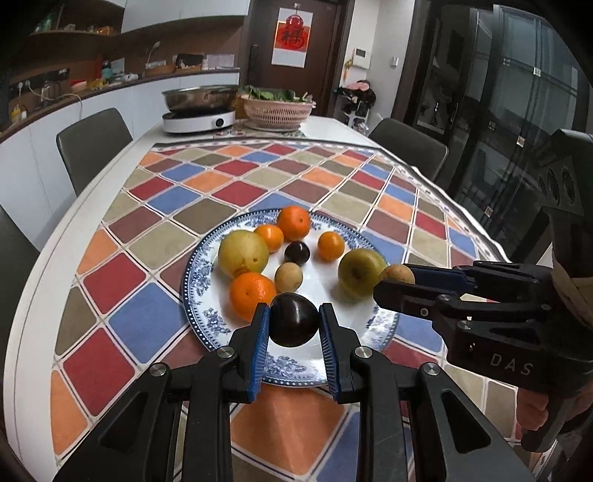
the dark plum at [295, 324] range from camera (inches) = 4
blue-patterned white plate position in the image = [208, 296]
d_depth(point [271, 86], point [297, 390]) (inches) = 64
viewer distance to the steel pan (inches) = 20
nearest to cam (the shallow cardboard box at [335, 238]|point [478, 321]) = shallow cardboard box not visible
